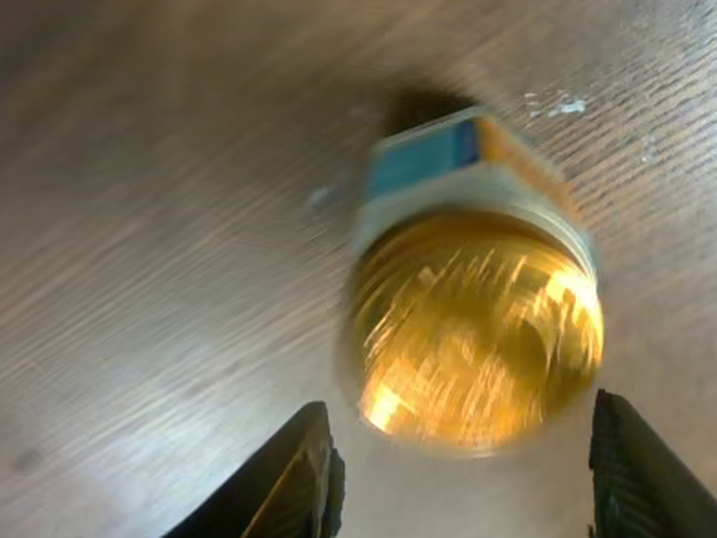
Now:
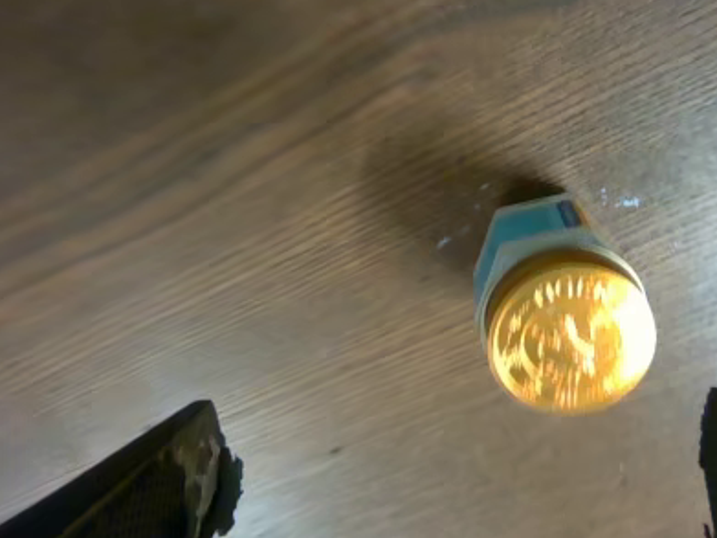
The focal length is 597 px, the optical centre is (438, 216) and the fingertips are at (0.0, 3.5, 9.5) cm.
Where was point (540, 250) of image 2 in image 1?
[413, 213]
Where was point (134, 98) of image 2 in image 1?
out of view
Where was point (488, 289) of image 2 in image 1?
[349, 277]
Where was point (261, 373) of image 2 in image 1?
[133, 383]
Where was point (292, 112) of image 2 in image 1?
[51, 36]
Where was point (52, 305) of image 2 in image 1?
out of view
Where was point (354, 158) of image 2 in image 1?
[162, 95]
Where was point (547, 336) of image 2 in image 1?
[431, 351]
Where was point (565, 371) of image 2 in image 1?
[464, 397]
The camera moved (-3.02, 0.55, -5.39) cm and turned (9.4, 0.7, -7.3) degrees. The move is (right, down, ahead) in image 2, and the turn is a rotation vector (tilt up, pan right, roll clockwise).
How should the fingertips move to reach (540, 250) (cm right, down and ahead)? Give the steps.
Match in image 1: (413, 213)
Lens distortion: small
With the camera's turn undone = (413, 213) rotated by (-9.4, -0.7, 7.3) degrees = (400, 308)
Disparity in x = 400 - 540 = -140 px
Pixels from centre = 400 - 438 = -38 px
Depth = (focal length * move right - pixels from centre * move ahead) / disparity = (597 * (-3.02) - (-38) * (-5.39)) / (-140) = (-1802.94 - 204.82) / (-140) = -2007.76 / (-140) = 14.3 cm
Right of the camera = (x - centre x) * depth / focal length = (540 - 438) * 14.3 / 597 = 2.4 cm
Down from the camera = (y - centre y) * depth / focal length = (250 - 216) * 14.3 / 597 = 0.8 cm
From the fingertips = (right, down, depth) - fingertips = (2.4, 0.8, 14.3) - (0.0, 3.5, 9.5) = (2.4, -2.7, 4.8) cm
Would the fingertips close on that exact spot? no
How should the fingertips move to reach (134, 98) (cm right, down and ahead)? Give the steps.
Match in image 1: out of view, so can't triangulate
Depth ~ 17.4 cm
Right of the camera = (x - centre x) * depth / focal length = (134 - 438) * 17.4 / 597 = -8.9 cm
Down from the camera = (y - centre y) * depth / focal length = (98 - 216) * 17.4 / 597 = -3.4 cm
From the fingertips = (right, down, depth) - fingertips = (-8.9, -3.4, 17.4) - (0.0, 3.5, 9.5) = (-8.9, -6.9, 7.9) cm
Would the fingertips close on that exact spot? no
